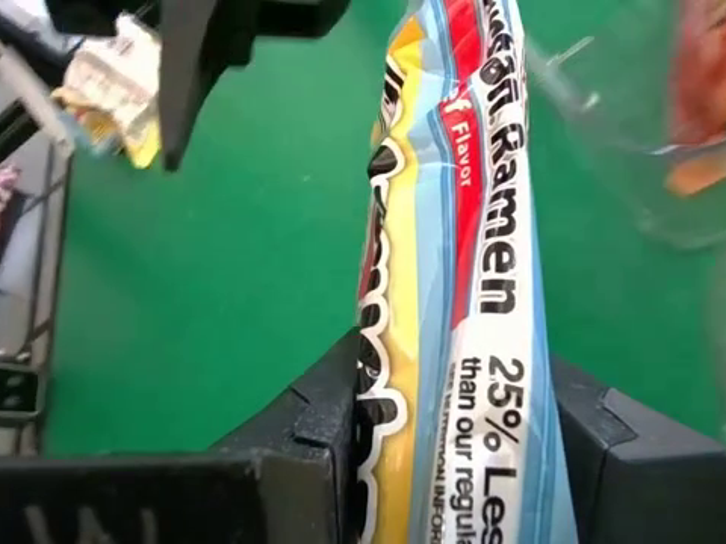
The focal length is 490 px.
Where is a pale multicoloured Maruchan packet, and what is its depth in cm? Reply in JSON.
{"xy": [463, 478], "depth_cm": 5.7}
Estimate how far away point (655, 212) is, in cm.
23.9
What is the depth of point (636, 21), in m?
0.280
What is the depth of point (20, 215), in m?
2.866
